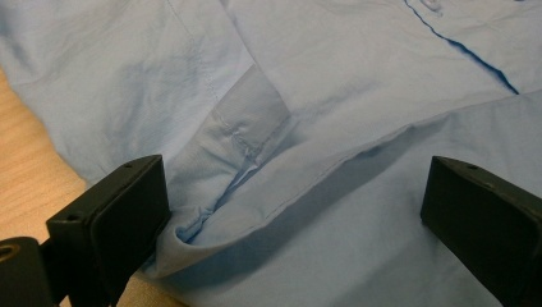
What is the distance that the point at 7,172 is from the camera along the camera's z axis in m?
0.108

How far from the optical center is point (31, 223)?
0.326 ft

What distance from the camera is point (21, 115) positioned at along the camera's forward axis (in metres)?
0.116

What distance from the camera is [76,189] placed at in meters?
0.106

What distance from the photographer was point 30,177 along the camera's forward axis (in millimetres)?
107

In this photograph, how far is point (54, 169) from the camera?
0.359 feet

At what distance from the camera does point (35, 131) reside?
0.112m

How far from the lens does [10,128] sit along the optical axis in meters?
0.119
